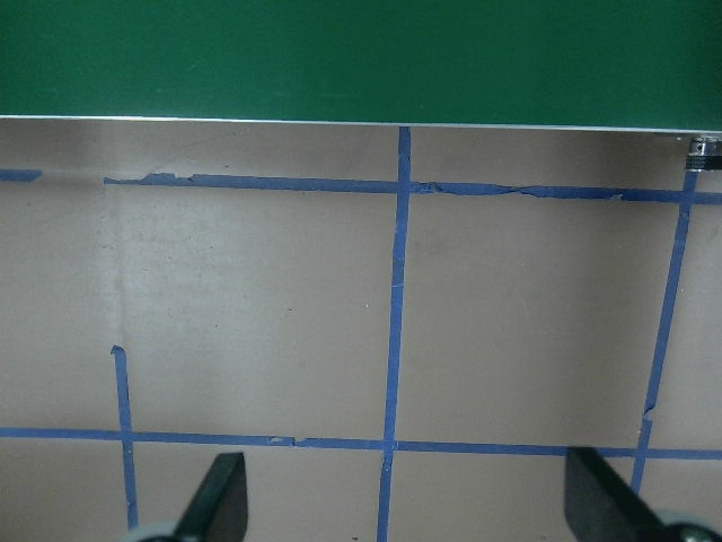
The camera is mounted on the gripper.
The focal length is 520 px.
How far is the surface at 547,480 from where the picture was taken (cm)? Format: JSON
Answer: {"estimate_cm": 50.6}
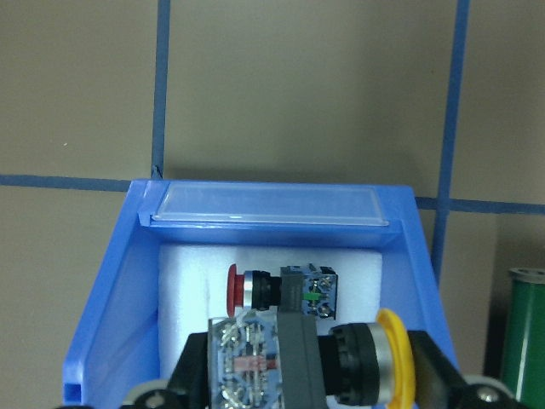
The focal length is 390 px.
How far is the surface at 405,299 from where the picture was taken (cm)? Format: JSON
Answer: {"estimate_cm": 25.2}
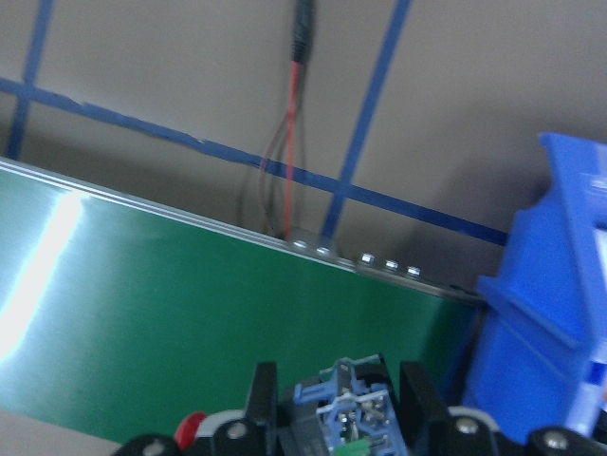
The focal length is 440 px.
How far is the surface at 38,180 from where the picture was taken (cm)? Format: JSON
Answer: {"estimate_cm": 25.1}
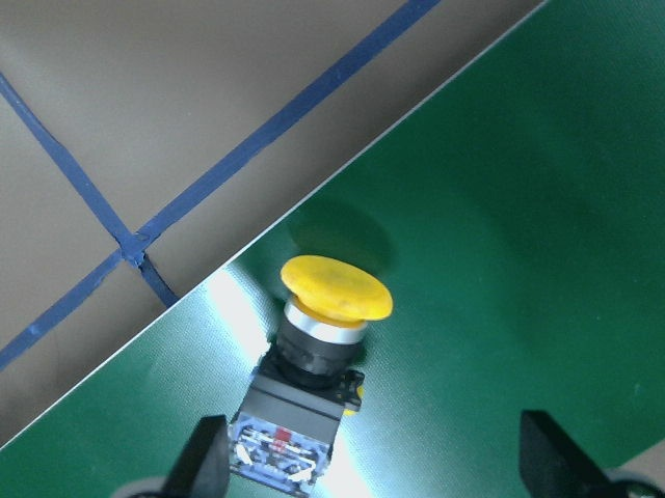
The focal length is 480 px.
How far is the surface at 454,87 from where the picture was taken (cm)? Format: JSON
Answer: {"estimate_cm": 17.0}
